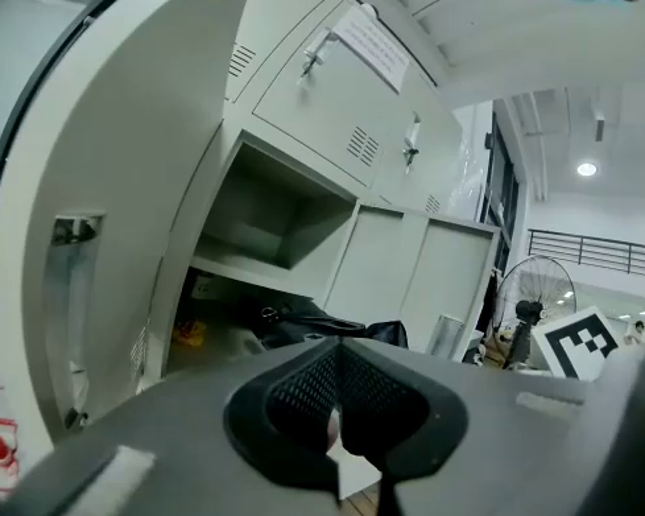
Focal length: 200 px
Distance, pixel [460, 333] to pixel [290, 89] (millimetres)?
roughly 463 millimetres
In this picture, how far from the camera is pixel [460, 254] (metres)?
roughly 0.26 metres
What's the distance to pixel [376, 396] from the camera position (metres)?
roughly 0.08 metres
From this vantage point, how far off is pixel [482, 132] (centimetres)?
roughly 156 centimetres
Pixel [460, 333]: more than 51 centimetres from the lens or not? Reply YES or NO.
NO
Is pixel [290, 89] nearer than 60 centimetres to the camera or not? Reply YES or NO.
YES
